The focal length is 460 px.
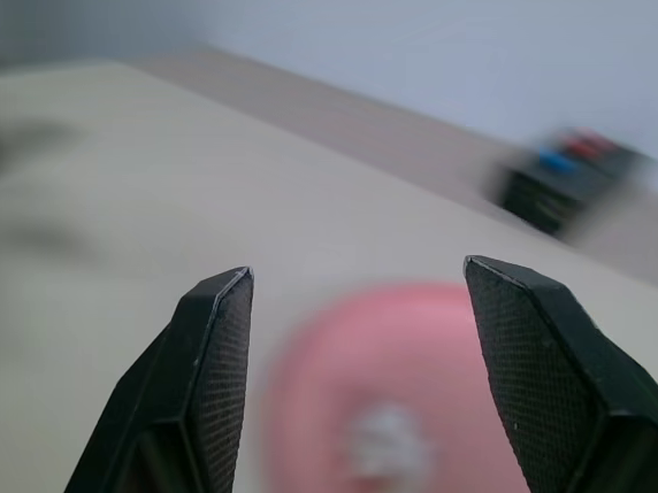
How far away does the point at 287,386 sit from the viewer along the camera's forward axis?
21.5cm

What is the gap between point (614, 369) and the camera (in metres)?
0.061

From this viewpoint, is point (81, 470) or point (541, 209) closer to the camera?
point (81, 470)

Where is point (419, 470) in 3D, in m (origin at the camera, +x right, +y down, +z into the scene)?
(0.038, 0.094, 0.187)

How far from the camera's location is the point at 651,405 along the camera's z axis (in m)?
0.058

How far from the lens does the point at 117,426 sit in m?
0.058

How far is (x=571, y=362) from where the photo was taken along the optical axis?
63 mm

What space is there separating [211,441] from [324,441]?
0.471 ft

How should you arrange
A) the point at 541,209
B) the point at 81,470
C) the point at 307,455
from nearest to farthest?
the point at 81,470, the point at 307,455, the point at 541,209

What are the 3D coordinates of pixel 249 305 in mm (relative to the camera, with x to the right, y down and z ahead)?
(-17, 13, 96)

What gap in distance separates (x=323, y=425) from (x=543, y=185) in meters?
0.298

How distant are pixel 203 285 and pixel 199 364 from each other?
0.077 feet

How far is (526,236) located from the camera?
1.300ft

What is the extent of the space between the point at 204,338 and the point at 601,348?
2.24 inches

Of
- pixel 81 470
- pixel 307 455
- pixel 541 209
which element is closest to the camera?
pixel 81 470

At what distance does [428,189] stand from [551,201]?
111 millimetres

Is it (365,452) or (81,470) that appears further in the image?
(365,452)

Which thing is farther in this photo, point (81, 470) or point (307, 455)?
point (307, 455)

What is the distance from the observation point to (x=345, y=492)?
18.0 centimetres

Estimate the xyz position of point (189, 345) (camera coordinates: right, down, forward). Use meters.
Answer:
(-0.020, 0.015, 0.066)

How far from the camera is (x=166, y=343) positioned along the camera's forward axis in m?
0.067

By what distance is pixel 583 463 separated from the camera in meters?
0.061
